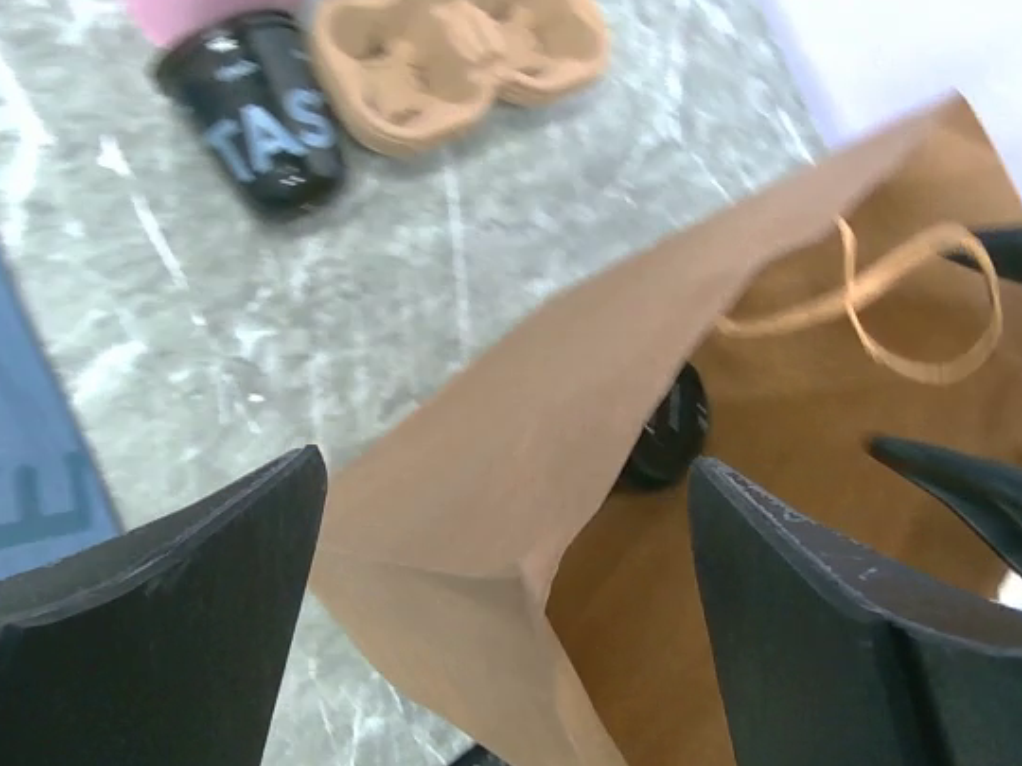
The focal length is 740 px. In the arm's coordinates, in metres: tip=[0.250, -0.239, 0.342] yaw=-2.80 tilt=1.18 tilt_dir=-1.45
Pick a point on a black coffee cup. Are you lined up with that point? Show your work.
Black coffee cup: at (243, 82)
Going straight down, the gripper lands at: (257, 529)
Gap right in the picture ≈ -0.043 m
Gap up in the picture ≈ 0.231 m
Picture right, in the arm's axes = (cos(yaw), sin(yaw)) = (cos(-2.80), sin(-2.80)) = (-0.942, -0.335)
Picture up, in the arm's axes = (-sin(yaw), cos(yaw)) = (0.335, -0.942)
Move = gap right · picture right + gap up · picture up = -0.043 · (-0.942, -0.335) + 0.231 · (0.335, -0.942) = (0.118, -0.203) m
New position = tip + move = (0.250, -0.239) + (0.118, -0.203) = (0.368, -0.442) m
Length of the move = √(0.118² + (-0.203)²) = 0.235 m
Lined up (within 0.02 m)? 0.235 ≥ 0.02, so no
